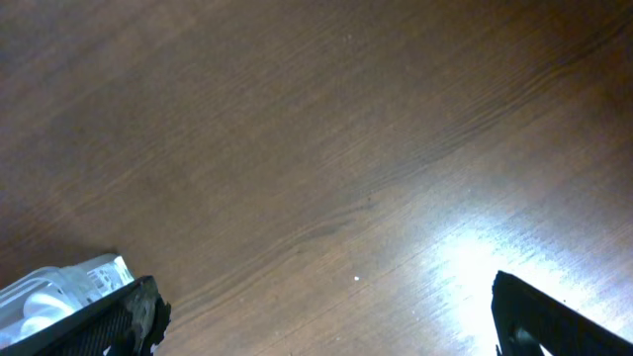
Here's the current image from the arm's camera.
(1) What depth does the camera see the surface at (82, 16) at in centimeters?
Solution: It's about 34.8cm away.
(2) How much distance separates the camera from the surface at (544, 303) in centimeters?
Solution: Estimated at 7.3cm.
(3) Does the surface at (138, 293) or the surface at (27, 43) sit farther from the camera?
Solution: My answer is the surface at (27, 43).
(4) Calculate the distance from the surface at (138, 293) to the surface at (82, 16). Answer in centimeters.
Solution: Best guess: 39.9cm.
